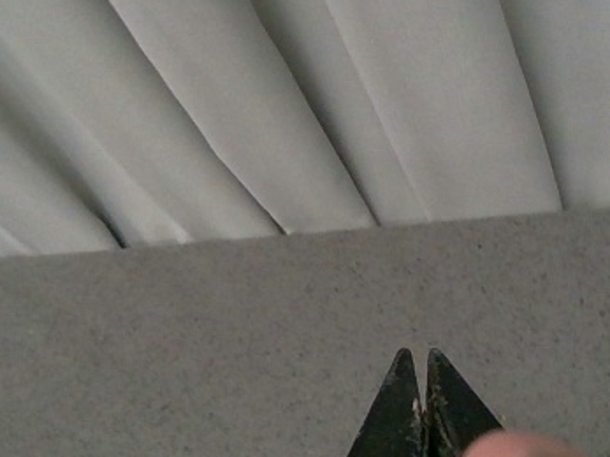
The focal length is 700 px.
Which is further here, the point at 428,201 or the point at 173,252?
the point at 173,252

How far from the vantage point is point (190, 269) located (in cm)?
60.3

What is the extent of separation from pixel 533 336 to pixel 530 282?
1.61 inches

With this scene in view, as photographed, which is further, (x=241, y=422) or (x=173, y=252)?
(x=173, y=252)

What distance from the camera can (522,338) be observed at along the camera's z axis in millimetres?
423

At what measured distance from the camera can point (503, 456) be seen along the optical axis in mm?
72

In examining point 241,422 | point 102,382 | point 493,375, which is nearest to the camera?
point 493,375

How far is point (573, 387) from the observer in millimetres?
389

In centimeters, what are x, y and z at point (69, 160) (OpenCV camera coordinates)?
(-20.4, -5.9, 61.9)

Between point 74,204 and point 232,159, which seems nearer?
point 232,159

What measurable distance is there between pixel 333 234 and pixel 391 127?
5.50 inches

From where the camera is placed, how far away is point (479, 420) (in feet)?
0.268

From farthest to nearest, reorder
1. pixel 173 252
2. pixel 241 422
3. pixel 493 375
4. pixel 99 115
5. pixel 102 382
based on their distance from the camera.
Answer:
pixel 173 252 > pixel 102 382 > pixel 99 115 > pixel 241 422 > pixel 493 375

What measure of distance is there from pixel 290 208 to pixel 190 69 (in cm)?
14.6

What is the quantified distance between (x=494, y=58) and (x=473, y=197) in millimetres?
120

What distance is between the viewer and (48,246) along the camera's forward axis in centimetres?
70.5

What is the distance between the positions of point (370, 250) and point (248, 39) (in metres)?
0.185

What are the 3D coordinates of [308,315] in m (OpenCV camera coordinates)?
(0.003, 0.063, 0.513)

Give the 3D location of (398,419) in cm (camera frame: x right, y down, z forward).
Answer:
(1.1, 2.2, 8.2)

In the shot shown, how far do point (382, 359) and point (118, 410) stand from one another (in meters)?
0.211

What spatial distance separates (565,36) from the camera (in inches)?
15.39

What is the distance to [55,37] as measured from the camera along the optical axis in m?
0.460

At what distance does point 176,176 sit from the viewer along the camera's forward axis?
55.6cm
